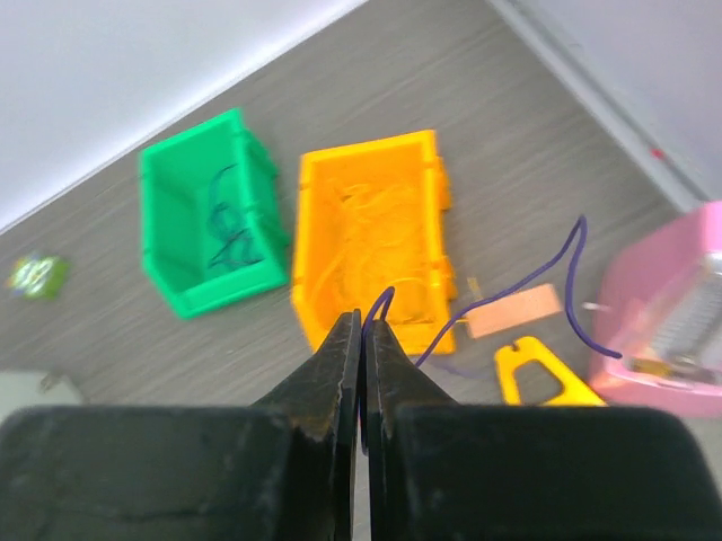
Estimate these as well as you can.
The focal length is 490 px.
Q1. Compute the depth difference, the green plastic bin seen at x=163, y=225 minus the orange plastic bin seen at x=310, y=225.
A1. The green plastic bin seen at x=163, y=225 is 7.5 cm farther back.

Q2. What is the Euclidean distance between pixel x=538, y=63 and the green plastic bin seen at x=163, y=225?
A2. It's about 40.7 cm.

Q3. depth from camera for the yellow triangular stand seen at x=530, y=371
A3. It's about 37.8 cm away.

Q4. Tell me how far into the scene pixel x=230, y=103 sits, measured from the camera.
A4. Roughly 60.2 cm.

